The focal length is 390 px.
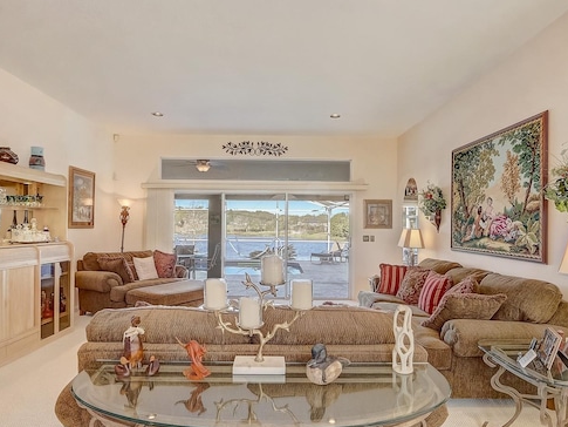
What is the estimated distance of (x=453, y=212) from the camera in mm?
4714

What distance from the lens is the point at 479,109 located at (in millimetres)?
4184

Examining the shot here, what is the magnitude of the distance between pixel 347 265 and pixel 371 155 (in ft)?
6.46

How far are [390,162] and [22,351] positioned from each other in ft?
19.1

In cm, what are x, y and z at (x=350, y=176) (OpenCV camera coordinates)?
(116, -64, 689)

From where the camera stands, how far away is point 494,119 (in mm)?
3909

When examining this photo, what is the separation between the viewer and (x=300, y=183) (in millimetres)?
6766

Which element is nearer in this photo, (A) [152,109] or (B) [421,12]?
(B) [421,12]

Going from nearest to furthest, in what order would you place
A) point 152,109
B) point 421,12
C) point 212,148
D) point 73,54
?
point 421,12 → point 73,54 → point 152,109 → point 212,148

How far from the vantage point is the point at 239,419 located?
132 cm

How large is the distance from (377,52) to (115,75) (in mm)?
2627

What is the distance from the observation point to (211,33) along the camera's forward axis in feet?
10.4

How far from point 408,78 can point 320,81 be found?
90 cm

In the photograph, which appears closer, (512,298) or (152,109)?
(512,298)

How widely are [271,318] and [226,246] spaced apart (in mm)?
5111

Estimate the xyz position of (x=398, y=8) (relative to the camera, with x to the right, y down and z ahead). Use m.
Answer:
(0.81, -1.45, 2.81)

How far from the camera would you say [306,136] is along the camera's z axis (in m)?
6.77

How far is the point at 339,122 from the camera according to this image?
19.1ft

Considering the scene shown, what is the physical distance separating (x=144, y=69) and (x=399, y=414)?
12.2 ft

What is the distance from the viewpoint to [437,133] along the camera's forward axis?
524cm

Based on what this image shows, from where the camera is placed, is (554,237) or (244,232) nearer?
(554,237)

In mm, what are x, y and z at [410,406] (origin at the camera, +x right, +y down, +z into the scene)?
(460, 701, 1447)

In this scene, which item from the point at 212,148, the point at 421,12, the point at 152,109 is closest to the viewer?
the point at 421,12
